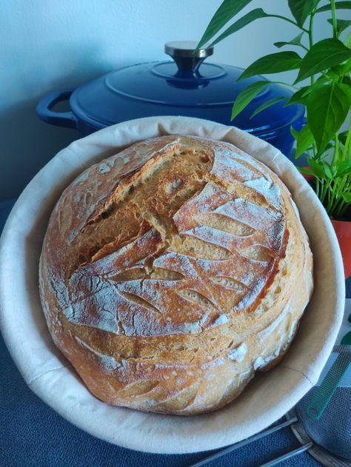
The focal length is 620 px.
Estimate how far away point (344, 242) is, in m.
0.613
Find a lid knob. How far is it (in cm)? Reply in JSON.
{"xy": [186, 54], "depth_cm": 67.9}
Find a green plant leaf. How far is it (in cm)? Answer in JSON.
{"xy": [272, 64], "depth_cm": 55.7}
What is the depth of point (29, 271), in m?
0.588
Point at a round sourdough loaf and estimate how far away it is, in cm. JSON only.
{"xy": [175, 274], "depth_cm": 51.3}
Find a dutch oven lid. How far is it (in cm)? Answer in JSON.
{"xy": [178, 92], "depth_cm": 67.6}
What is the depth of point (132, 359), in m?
0.505
